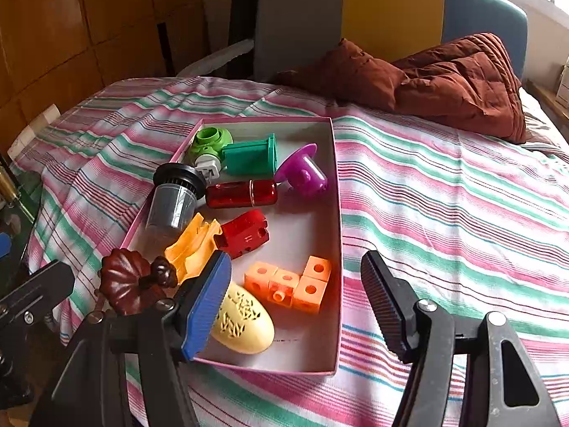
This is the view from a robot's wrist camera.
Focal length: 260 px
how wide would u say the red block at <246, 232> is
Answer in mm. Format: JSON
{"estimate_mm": 31}
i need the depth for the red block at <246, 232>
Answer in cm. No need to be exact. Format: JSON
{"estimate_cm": 21}
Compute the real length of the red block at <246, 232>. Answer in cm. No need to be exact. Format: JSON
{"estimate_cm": 5}
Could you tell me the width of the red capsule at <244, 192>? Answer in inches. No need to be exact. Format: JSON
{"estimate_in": 1}
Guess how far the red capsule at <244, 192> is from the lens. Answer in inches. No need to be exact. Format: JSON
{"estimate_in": 10}
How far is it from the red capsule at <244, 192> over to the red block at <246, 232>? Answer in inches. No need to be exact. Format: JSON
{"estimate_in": 2}
